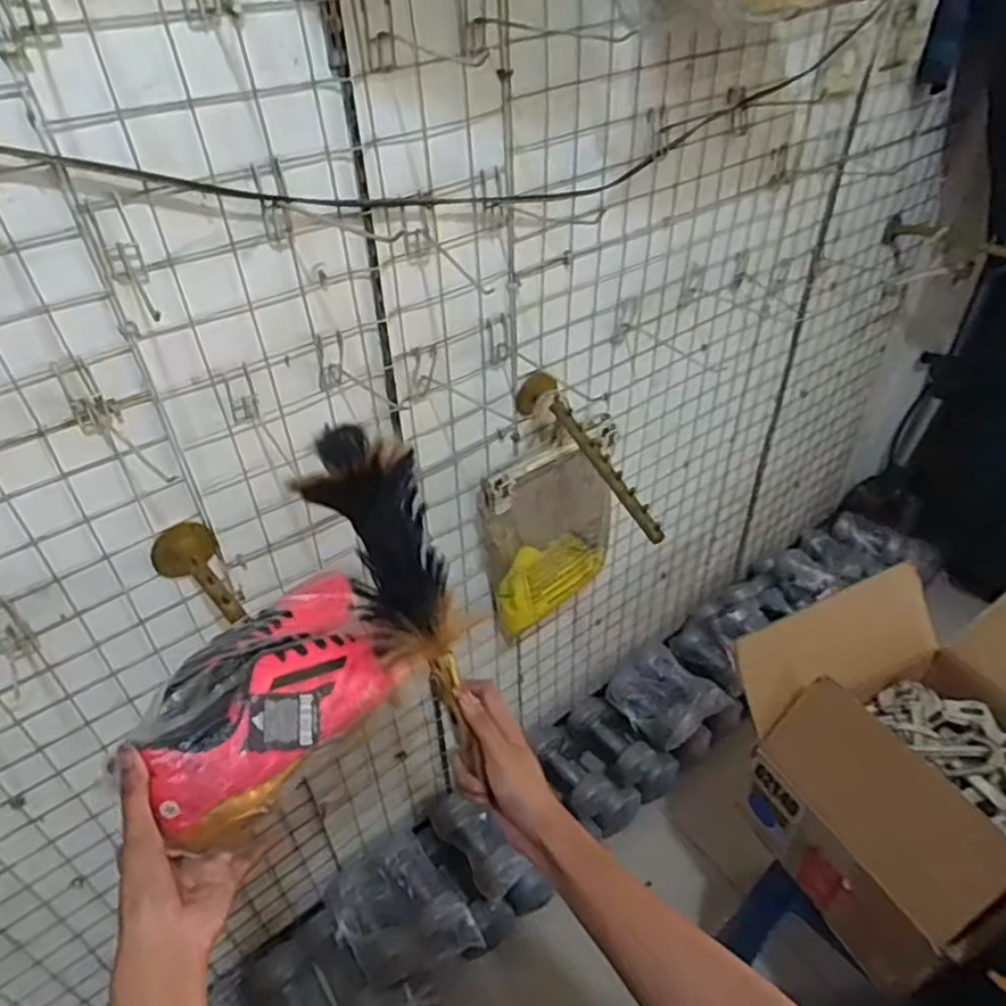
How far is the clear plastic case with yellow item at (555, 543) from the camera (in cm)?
114.0
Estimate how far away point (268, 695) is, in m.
0.52
